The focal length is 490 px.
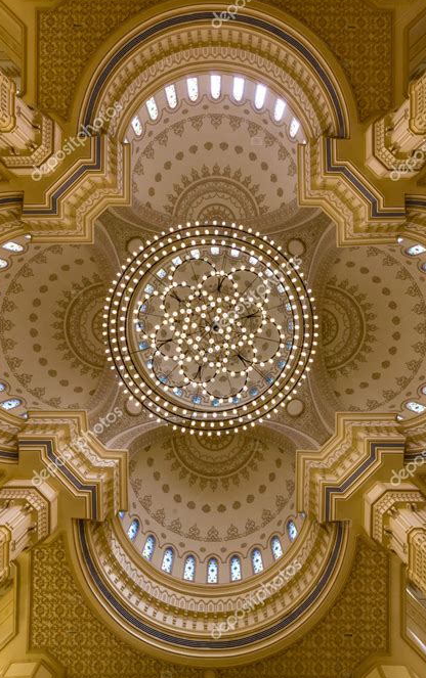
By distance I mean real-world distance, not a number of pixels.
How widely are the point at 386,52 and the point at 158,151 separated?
6.84m

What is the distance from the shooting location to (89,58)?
10051mm

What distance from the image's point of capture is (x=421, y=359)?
13.6 metres

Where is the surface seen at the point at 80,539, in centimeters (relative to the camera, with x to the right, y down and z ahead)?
(-310, 469, 1133)

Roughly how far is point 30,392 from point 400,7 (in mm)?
12614

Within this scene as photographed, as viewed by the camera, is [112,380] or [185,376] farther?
[112,380]

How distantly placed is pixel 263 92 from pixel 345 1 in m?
3.06

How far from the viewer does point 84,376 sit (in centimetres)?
1497

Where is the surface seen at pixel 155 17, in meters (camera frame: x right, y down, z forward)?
(-1.13, -6.31, 9.87)

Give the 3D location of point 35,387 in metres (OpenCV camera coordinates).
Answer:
(-5.09, 1.39, 14.05)

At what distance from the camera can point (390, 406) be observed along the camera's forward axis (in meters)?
13.8

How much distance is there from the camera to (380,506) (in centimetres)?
1028

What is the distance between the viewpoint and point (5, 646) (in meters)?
11.1

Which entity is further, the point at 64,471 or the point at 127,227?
the point at 127,227

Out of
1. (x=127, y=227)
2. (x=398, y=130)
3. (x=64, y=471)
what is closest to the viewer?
(x=398, y=130)

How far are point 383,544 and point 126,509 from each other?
608 centimetres

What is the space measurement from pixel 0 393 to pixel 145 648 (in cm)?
732

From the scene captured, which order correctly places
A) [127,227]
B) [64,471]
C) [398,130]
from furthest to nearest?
[127,227] → [64,471] → [398,130]

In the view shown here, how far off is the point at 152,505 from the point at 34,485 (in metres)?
6.10

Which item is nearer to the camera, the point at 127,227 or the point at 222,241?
the point at 222,241

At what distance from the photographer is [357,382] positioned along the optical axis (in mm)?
14707

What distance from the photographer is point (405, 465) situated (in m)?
10.9

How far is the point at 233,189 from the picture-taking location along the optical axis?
49.7 feet
